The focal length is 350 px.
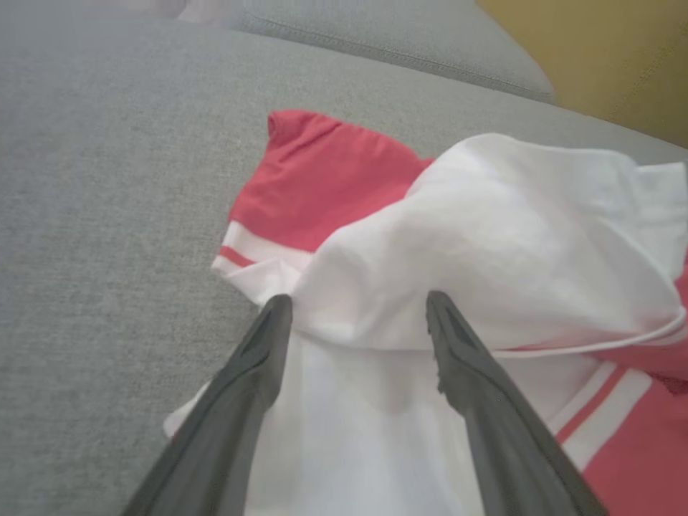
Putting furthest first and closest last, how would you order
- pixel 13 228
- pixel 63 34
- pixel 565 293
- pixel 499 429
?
pixel 63 34
pixel 13 228
pixel 565 293
pixel 499 429

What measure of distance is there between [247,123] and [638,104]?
642mm

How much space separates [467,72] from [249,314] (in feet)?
1.804

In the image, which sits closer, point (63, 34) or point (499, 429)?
point (499, 429)

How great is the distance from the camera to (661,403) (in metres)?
0.123

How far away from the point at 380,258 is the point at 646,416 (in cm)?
11.9

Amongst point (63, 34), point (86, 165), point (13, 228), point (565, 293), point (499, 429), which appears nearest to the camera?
point (499, 429)

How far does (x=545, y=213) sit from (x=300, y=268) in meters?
0.081

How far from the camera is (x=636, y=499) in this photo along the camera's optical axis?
104 mm

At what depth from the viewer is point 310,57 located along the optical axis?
292 mm

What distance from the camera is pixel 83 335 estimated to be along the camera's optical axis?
0.109 meters

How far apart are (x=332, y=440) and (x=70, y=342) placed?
85 mm

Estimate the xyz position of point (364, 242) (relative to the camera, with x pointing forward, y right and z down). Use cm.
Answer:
(10.3, 0.6, -0.4)

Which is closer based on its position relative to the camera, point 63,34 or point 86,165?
point 86,165

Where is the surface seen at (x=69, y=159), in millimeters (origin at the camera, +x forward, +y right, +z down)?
(153, -118, -42)

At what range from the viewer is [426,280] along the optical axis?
106mm

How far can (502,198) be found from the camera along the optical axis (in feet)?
0.354

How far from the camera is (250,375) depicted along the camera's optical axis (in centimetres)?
7.6

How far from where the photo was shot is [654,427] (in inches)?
4.64

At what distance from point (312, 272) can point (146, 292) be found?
61mm

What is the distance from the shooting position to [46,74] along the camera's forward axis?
0.194 metres

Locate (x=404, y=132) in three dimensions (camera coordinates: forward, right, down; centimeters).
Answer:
(22.9, 3.9, -8.1)

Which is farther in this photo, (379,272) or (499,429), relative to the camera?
(379,272)
